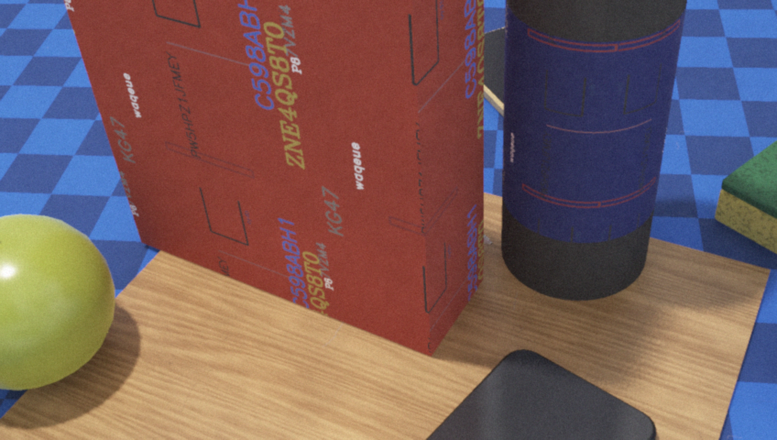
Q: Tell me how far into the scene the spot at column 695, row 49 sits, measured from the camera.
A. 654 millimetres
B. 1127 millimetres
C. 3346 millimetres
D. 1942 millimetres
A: A. 654 millimetres
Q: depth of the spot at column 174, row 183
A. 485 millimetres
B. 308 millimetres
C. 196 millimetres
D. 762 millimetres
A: A. 485 millimetres
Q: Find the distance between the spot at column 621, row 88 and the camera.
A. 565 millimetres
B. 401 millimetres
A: B. 401 millimetres
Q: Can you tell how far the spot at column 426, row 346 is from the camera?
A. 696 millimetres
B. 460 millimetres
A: B. 460 millimetres
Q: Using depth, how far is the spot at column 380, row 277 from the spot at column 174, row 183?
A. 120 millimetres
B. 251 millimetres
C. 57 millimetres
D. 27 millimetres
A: A. 120 millimetres
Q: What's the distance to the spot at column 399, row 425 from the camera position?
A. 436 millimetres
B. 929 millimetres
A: A. 436 millimetres
